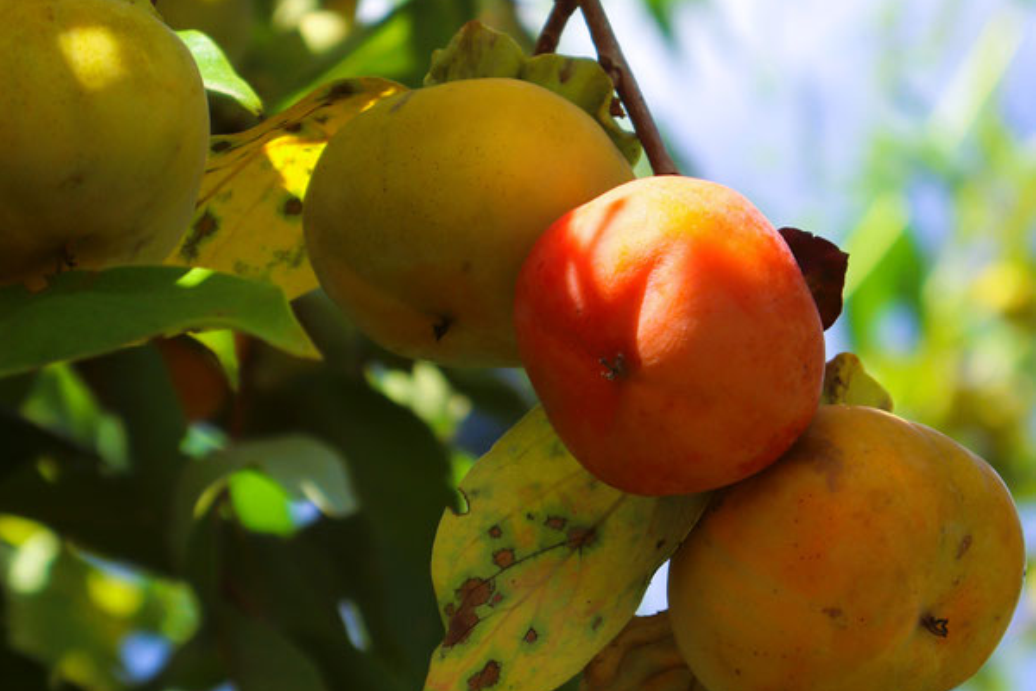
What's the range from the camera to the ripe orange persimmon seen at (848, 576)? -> 50.8 centimeters.
